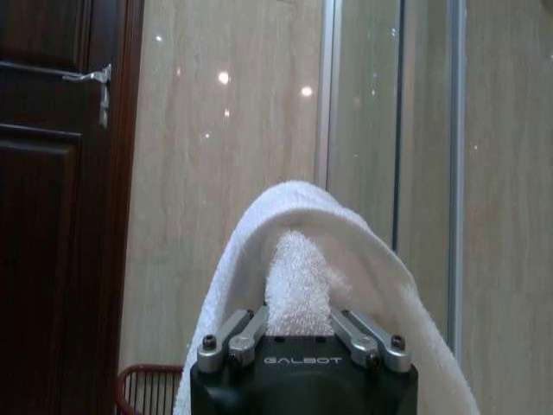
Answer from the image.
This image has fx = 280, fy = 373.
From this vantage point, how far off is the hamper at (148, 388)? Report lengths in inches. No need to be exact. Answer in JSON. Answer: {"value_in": 28}
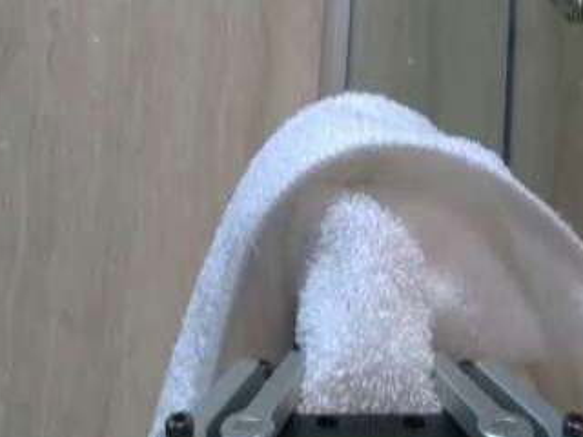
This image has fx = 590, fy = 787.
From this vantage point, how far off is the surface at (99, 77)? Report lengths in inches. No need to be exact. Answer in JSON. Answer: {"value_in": 29}
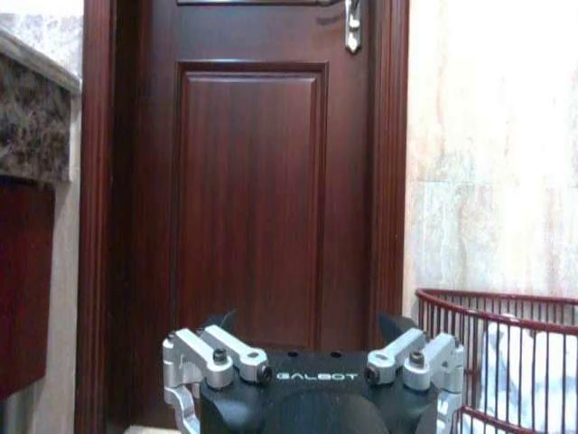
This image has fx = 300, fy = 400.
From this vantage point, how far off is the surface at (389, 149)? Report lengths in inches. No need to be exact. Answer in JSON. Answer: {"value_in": 27}
